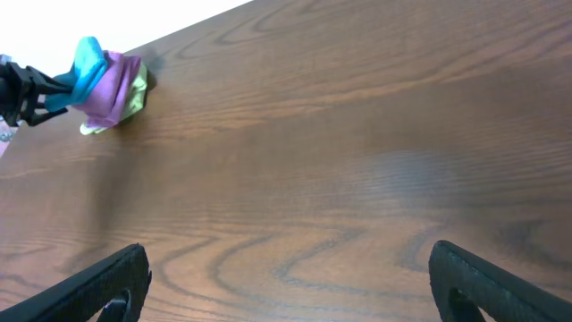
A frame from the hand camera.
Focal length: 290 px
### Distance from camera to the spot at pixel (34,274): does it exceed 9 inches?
yes

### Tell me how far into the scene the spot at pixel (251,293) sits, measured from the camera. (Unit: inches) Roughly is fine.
~13 inches

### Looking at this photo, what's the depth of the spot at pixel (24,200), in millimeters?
~653 millimeters

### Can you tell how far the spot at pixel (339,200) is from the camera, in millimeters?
~346 millimeters

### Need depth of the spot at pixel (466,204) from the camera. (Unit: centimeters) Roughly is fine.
~29 centimeters

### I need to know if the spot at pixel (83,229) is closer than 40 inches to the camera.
yes

